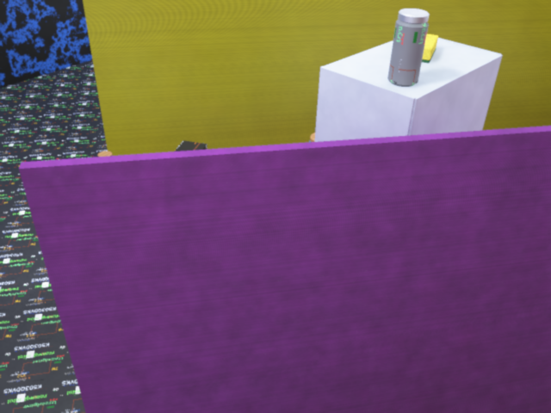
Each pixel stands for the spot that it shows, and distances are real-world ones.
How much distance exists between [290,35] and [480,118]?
2.562ft

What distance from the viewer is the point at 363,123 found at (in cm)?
112.2

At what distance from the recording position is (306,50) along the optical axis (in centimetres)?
187.5

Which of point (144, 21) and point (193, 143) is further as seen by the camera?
point (144, 21)

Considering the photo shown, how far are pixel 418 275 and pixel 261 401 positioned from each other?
461 millimetres

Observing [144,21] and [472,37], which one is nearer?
[144,21]

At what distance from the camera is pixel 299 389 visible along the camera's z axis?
1234 mm

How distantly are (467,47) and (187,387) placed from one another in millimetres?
1006

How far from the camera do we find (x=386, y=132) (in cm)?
109.1

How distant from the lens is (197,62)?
1.823 m

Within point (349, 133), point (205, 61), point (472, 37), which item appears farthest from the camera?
point (472, 37)

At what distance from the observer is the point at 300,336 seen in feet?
3.722

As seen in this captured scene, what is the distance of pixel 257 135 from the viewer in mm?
2023

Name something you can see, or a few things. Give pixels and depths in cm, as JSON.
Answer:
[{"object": "jar", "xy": [408, 47], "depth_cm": 101.5}]

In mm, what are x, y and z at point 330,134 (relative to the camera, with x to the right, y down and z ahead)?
(121, -159, 1200)

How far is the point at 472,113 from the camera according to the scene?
1.253 m

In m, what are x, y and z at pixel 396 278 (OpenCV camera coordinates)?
(0.244, 0.145, 1.093)

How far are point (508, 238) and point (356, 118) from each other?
392 mm
